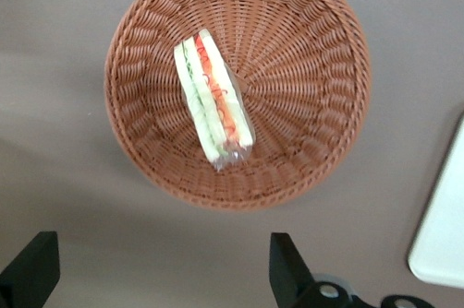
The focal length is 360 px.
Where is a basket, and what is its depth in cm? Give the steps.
Location: (302, 17)
Edge pixels: (104, 80), (370, 80)
Size in pixels = 370 − 104 = 266 px
Actual size ≈ 29.0 cm
Distance from the camera = focal length × actual size ÷ size in pixels = 360 × 29.0 ÷ 266 = 39.2 cm
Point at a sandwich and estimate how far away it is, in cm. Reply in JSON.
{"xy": [212, 102], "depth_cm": 35.9}
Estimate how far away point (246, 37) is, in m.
0.415
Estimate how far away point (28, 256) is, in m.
0.124
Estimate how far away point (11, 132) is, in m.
0.489
